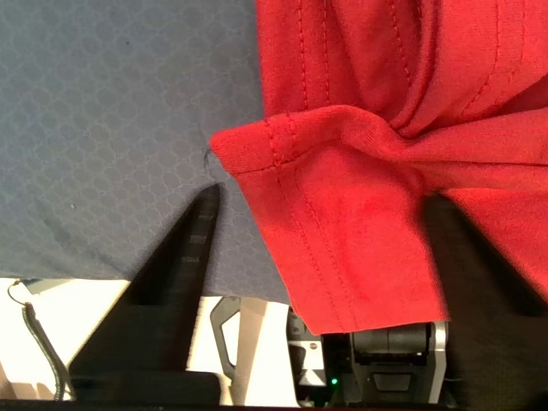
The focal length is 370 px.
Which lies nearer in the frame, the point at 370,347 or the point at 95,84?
the point at 95,84

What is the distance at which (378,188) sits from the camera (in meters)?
0.12

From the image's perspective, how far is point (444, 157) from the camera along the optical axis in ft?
0.35

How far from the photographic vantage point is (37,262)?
0.678ft

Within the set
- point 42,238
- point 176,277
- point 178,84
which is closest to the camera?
point 176,277

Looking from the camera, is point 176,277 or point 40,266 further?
point 40,266

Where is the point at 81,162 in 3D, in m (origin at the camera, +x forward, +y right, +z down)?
(0.155, -0.078, -0.017)

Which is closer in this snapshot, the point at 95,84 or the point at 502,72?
the point at 502,72

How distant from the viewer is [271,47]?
11.2 centimetres

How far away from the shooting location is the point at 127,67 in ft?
0.44

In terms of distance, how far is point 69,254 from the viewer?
0.623 feet

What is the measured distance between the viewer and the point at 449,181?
115 millimetres

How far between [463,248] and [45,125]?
155 mm

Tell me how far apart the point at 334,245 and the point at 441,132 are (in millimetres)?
53

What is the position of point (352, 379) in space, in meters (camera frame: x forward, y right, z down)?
(0.628, 0.134, 0.298)

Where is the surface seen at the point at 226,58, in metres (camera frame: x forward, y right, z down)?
(0.124, -0.015, -0.048)

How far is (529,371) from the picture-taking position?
0.07 meters

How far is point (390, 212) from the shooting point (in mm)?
125

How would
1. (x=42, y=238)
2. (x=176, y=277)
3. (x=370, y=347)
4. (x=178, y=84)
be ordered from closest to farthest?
(x=176, y=277) → (x=178, y=84) → (x=42, y=238) → (x=370, y=347)

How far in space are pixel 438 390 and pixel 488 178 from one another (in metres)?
0.59

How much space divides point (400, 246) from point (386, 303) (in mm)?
31

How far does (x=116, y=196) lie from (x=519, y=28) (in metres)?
0.15
